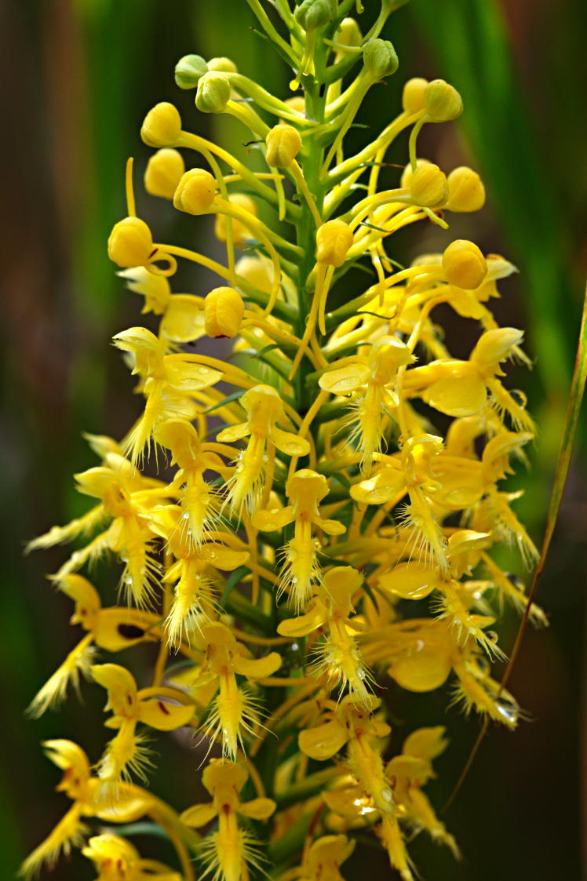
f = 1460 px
From end to end, how long is the individual orchid floret located at (190, 573)?
About 1.8 centimeters
So how far away from us is the individual orchid floret located at (190, 573) in this picture?
About 20.0 centimeters
Find the depth of the yellow petal located at (410, 580).
About 20.6 centimeters
How wide is the individual orchid floret located at (190, 573), for grasping purposes?
About 1.2 centimeters
